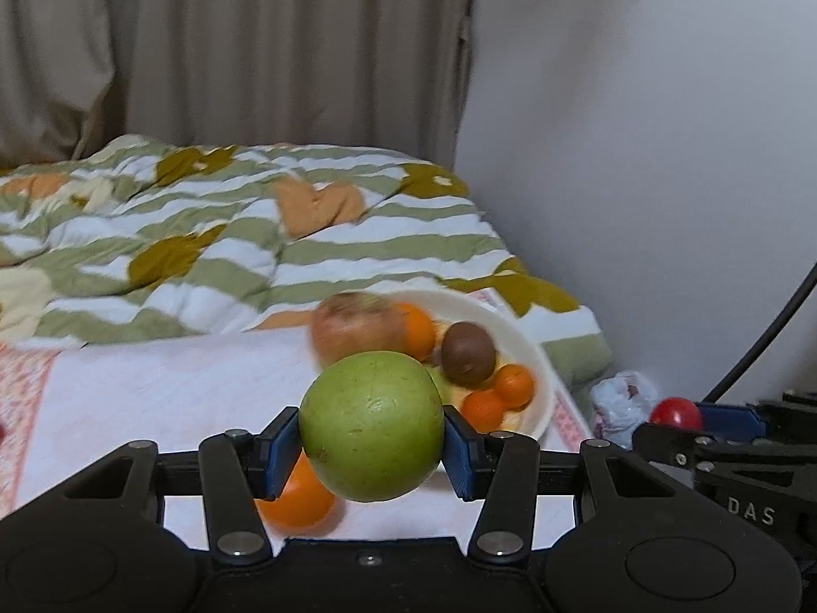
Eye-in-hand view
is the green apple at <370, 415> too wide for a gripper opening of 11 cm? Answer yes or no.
No
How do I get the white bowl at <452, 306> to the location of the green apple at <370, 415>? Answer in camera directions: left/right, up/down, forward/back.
8 cm to the left, 4 cm down, 31 cm back
